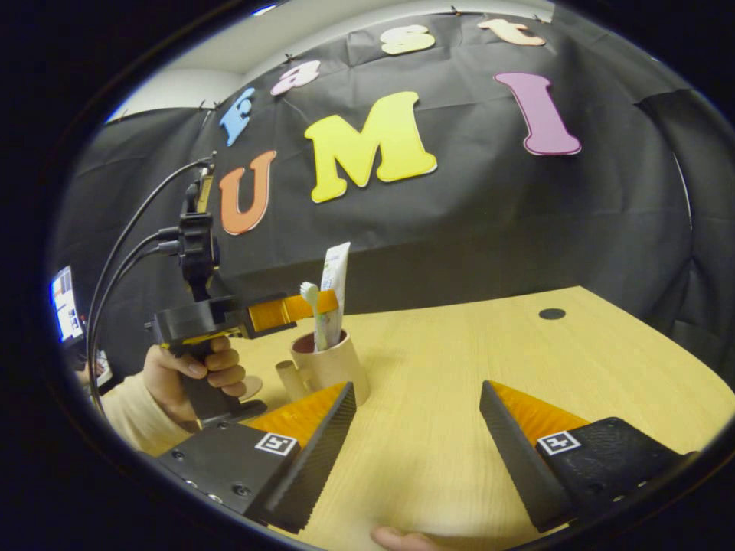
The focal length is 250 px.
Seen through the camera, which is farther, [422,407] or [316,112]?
[316,112]

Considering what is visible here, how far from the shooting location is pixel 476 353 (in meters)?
0.329

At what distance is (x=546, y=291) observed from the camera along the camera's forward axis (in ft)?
1.574

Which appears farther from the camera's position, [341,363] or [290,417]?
[341,363]

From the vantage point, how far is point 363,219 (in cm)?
60.1

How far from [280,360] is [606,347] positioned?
58.4 centimetres

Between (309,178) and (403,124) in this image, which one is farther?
(309,178)

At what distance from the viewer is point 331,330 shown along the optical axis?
26.8cm

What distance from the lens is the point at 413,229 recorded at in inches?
21.70

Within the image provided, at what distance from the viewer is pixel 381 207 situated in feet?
1.892

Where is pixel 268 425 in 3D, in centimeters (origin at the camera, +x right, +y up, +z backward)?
(-5.2, -7.7, -8.8)

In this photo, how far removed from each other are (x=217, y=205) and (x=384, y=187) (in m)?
0.738

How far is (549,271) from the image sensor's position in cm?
46.1

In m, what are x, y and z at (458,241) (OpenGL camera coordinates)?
(0.203, 0.089, -0.522)

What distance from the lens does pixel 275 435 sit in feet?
0.238

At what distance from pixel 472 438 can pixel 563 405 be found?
0.109m

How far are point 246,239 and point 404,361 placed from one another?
27.77 inches

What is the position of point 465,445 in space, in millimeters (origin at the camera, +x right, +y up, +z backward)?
(84, -189, -168)

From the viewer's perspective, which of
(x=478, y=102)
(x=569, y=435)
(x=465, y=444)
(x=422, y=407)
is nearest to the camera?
(x=569, y=435)

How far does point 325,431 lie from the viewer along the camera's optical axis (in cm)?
8.7

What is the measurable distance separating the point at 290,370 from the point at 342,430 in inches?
5.74

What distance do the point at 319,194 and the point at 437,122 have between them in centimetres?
38.5

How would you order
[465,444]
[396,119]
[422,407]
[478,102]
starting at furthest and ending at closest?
[396,119] > [478,102] > [422,407] > [465,444]
